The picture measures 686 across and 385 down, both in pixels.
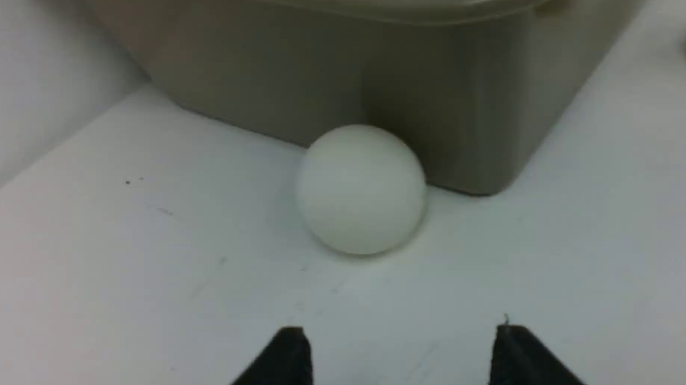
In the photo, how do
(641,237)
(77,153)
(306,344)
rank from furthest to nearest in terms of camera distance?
1. (77,153)
2. (641,237)
3. (306,344)

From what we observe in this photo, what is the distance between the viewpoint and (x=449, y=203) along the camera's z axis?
20.7 centimetres

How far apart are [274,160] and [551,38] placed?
10.7 centimetres

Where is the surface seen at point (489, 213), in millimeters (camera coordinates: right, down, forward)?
(44, 6, 200)

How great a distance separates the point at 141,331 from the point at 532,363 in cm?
12.9

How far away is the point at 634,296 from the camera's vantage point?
6.57 inches

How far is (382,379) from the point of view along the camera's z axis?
0.16 metres

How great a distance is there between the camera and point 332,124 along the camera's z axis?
222mm

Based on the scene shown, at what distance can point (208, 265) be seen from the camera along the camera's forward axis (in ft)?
0.68

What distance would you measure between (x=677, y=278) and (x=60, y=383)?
16.5cm

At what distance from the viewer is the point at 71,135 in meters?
0.30

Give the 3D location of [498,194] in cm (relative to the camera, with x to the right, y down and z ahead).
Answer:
(4.8, 0.1, 20.5)

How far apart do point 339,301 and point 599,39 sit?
127mm

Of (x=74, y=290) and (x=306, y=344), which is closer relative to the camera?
(x=306, y=344)

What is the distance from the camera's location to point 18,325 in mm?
205

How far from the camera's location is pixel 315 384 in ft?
0.55

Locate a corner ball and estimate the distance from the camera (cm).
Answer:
(360, 189), 19.1 cm
